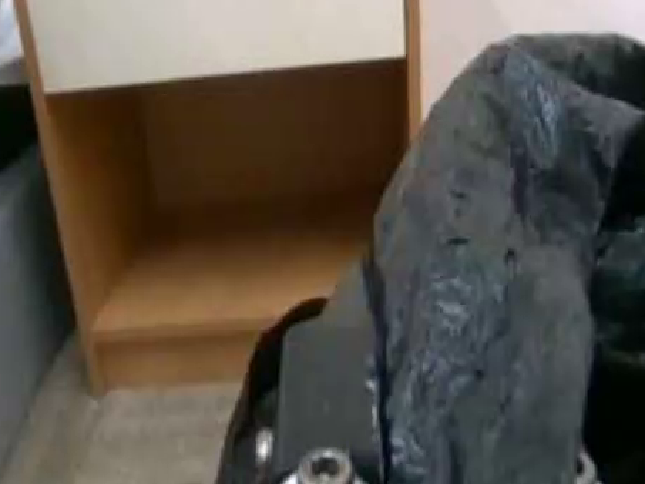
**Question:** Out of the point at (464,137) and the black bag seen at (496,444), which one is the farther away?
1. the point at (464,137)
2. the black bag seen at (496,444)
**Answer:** 1. the point at (464,137)

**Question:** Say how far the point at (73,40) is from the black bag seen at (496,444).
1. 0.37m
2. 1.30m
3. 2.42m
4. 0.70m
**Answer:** 4. 0.70m

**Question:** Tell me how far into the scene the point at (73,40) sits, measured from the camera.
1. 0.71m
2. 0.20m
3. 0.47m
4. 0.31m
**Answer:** 1. 0.71m

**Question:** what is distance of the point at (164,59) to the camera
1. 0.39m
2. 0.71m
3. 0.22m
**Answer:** 2. 0.71m

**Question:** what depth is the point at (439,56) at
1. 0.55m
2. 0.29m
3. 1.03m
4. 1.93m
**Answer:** 3. 1.03m

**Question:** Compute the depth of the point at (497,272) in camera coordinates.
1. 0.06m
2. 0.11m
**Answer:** 2. 0.11m

